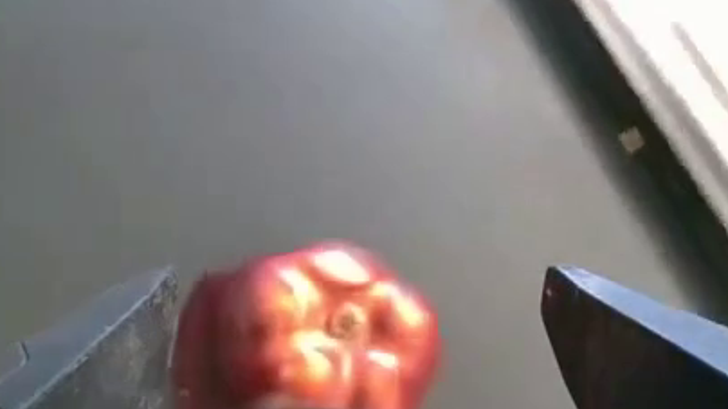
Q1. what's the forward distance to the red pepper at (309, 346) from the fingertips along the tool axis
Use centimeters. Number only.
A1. 1.6

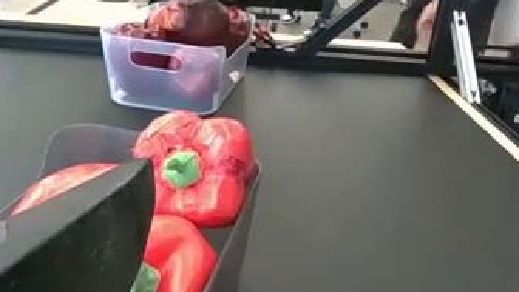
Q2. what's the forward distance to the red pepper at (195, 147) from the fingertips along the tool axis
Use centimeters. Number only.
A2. 14.8

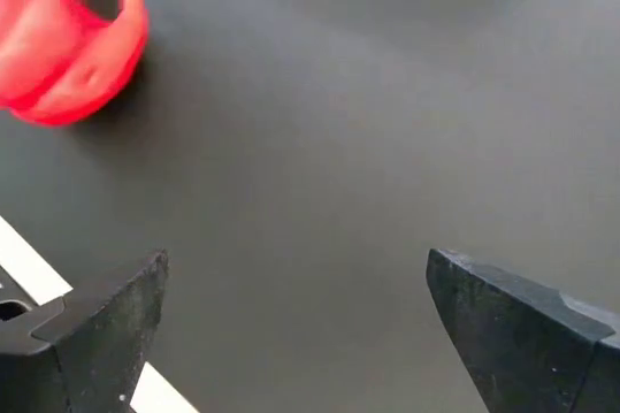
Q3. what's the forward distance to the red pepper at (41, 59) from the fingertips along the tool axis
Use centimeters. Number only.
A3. 6.8

